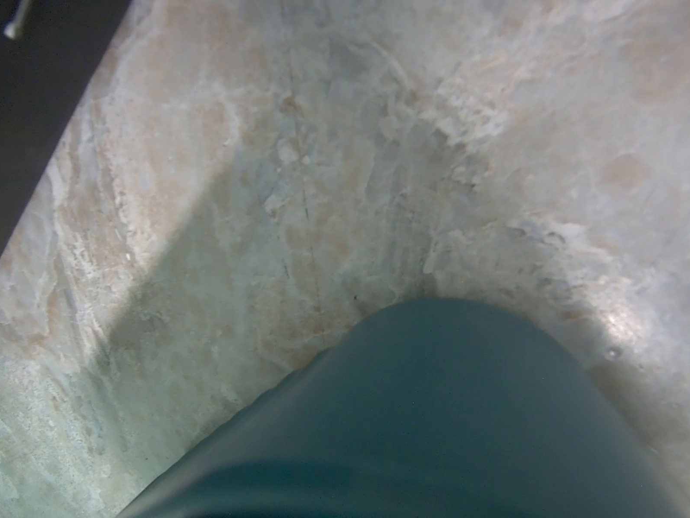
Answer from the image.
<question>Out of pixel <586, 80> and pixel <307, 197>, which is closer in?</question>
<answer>pixel <586, 80></answer>
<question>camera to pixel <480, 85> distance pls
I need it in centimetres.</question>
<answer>6.8 centimeters</answer>
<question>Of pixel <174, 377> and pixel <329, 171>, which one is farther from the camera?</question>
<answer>pixel <174, 377></answer>
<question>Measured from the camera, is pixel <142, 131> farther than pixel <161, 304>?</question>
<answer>no</answer>
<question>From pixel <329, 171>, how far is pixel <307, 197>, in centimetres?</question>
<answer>1.1 centimeters</answer>
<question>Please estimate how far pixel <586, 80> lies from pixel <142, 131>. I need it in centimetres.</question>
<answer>13.3 centimeters</answer>
